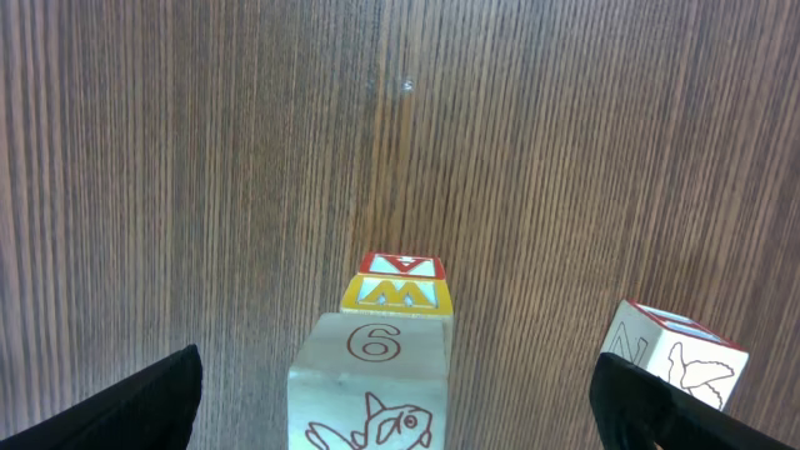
Report the horizontal and vertical correction that brings the gripper in line with the red drawing at (373, 348). No need to be exact.

0 cm to the left, then 1 cm up

Q: how far are the fingertips from the pale wooden cube at (368, 373)? No need to be exact.

2 cm

